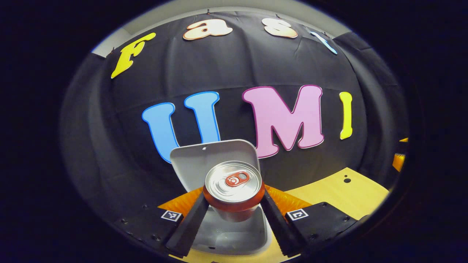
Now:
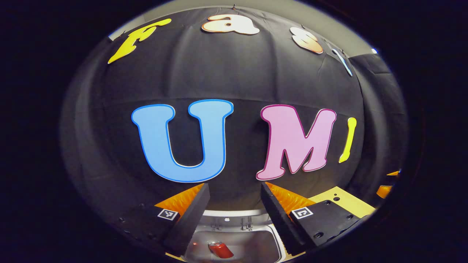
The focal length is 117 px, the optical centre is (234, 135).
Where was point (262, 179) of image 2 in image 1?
[257, 157]
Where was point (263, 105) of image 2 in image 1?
[244, 90]
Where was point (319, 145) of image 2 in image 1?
[309, 120]
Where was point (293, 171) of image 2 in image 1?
[288, 148]
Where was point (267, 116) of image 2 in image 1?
[248, 98]
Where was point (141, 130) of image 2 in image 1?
[150, 125]
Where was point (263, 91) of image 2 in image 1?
[242, 79]
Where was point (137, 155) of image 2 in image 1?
[149, 148]
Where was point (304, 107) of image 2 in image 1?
[284, 86]
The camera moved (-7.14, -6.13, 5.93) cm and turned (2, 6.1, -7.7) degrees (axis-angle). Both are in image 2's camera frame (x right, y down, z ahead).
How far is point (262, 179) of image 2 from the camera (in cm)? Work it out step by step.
Same point in image 1: (257, 157)
Lens distortion: too large to triangulate
Depth by eye ≈ 40.1 cm
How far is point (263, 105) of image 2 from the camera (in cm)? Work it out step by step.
Same point in image 1: (244, 90)
Lens distortion: too large to triangulate
Depth by eye ≈ 33.8 cm
